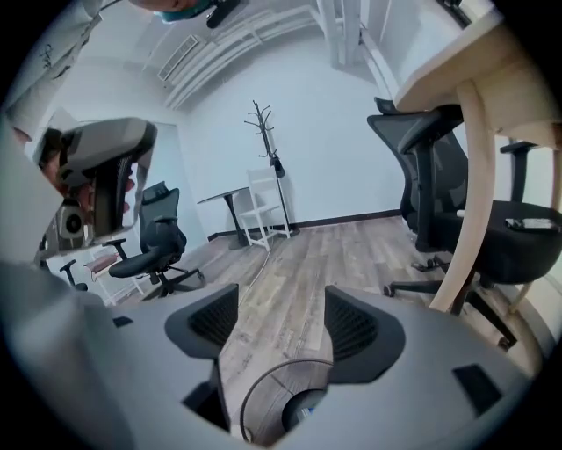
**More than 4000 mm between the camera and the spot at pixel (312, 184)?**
No

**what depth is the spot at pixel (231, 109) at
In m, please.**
The spot at pixel (231, 109) sits about 1.578 m away.

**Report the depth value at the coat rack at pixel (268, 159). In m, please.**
Looks like 1.634 m.

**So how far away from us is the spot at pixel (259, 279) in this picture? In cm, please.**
Maybe 96.7 cm.

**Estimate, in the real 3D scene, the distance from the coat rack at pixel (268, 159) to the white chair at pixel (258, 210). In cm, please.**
~72.5 cm

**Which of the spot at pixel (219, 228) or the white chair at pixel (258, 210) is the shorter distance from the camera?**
The white chair at pixel (258, 210) is nearer the lens.

